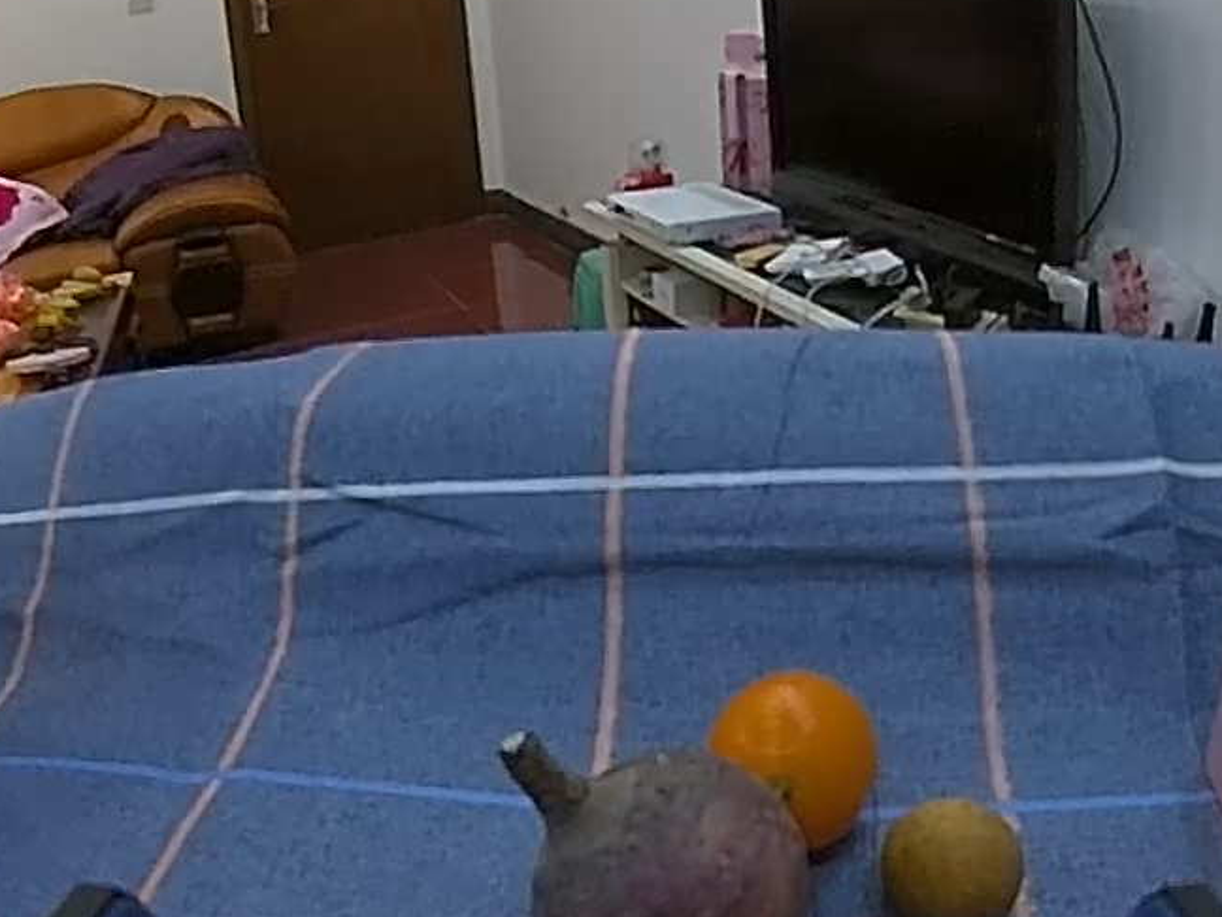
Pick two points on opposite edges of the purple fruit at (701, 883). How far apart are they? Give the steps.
Real size: about 4.5 cm
Edges: (536, 866), (806, 894)
Size in the image = sqrt((806 - 536)^2 + (894 - 866)^2) = 271 px
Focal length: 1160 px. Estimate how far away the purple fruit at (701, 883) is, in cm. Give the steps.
Distance = focal length * real size / size in the image = 1160 * 4.5 / 271 = 19.3 cm
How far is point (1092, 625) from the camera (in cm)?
26.7
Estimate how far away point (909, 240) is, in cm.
171.2
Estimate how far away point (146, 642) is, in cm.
30.7
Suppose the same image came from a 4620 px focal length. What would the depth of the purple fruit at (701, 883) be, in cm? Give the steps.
Distance = focal length * real size / size in the image = 4620 * 4.5 / 271 = 76.7 cm
